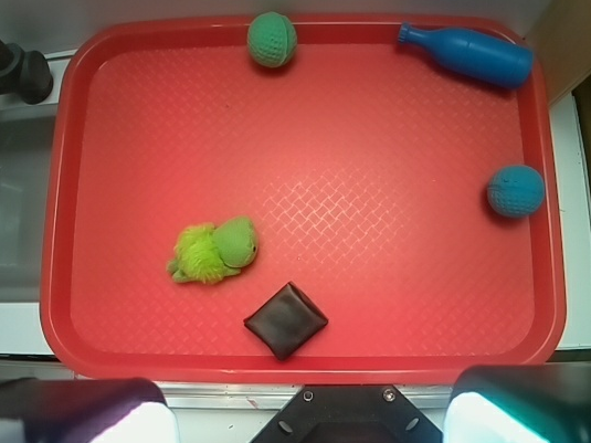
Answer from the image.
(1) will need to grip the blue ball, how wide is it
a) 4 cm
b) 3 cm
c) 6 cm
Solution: a
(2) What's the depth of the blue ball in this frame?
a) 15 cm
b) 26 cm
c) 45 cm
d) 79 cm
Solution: b
